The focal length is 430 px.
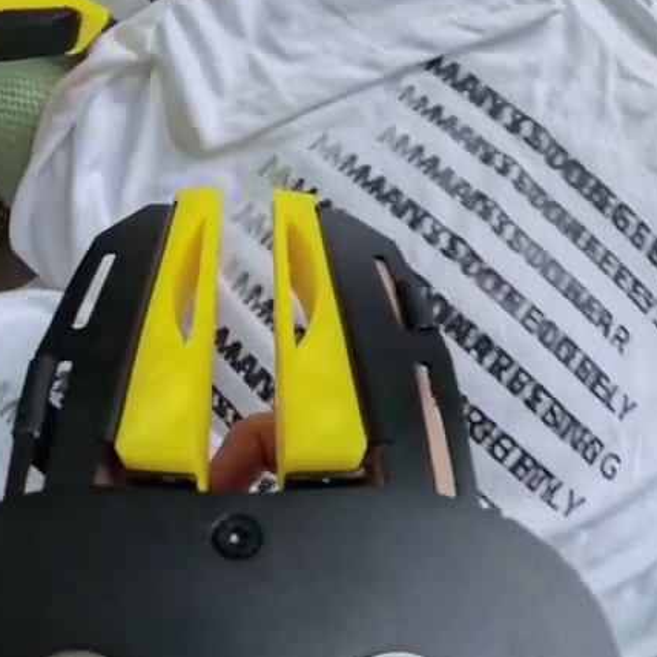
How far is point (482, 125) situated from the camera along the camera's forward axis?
18.5 cm

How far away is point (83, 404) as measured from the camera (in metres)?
0.065

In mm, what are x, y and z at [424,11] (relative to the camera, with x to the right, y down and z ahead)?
(57, -157, 179)

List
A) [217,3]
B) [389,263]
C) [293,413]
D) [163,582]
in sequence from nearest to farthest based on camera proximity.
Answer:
[163,582] → [293,413] → [389,263] → [217,3]

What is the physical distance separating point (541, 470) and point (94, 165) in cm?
25.5

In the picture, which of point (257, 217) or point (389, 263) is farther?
point (257, 217)

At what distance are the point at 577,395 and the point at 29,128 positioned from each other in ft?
1.062

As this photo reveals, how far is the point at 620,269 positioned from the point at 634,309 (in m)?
0.020

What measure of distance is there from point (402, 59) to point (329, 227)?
0.137 meters

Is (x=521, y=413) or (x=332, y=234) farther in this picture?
(x=521, y=413)

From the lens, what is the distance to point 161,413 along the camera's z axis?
6.8 centimetres

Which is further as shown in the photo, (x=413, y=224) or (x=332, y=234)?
(x=413, y=224)

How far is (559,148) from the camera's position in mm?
185

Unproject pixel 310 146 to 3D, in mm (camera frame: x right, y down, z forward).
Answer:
(-7, -83, 185)

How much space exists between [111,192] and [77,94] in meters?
0.058

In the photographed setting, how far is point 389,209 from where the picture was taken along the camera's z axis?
183 millimetres

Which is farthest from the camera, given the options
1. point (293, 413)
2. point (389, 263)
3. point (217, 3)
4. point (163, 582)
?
point (217, 3)

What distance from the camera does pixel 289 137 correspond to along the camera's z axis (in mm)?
185

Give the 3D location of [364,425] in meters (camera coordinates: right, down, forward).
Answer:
(0.006, 0.016, 0.073)

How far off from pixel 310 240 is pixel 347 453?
4.9 centimetres

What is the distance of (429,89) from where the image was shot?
0.606 feet

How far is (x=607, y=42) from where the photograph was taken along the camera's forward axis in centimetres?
18.1

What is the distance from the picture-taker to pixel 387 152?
0.185 meters
